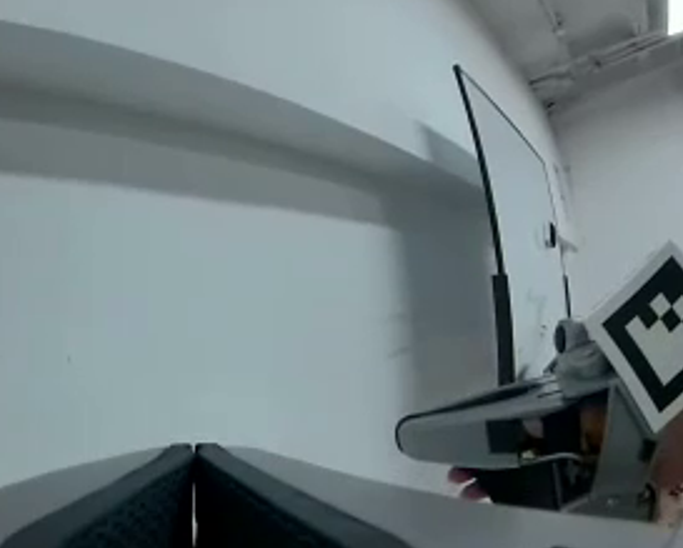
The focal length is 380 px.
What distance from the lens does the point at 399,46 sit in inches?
47.45

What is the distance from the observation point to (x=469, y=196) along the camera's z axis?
5.439 feet

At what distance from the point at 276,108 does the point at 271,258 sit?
0.312 metres

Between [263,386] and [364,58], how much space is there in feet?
2.855

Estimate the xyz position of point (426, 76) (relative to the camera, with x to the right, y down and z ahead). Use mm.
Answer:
(342, -695, 1334)

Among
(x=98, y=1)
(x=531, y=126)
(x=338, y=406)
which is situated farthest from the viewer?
(x=531, y=126)

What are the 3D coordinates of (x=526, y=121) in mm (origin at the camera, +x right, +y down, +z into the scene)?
(1502, -1134, 2943)

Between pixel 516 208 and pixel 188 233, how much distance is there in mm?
1044

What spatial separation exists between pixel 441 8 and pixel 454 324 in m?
1.577

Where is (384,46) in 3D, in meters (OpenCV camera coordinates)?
(0.171, -0.688, 1.104)

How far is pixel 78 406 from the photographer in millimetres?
450

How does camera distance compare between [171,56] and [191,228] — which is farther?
[191,228]

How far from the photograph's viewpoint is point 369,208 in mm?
1147

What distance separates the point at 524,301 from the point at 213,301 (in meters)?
0.895

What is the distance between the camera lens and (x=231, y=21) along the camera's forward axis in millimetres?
599

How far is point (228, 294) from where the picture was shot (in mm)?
703

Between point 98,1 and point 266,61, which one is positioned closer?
point 98,1

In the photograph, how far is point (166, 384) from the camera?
22.58 inches

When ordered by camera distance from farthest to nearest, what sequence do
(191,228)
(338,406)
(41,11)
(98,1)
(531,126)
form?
(531,126) → (338,406) → (191,228) → (98,1) → (41,11)

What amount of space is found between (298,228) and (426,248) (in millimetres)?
667

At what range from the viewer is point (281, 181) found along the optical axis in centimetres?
86.5

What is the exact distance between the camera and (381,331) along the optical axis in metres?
1.115

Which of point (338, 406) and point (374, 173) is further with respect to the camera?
point (374, 173)
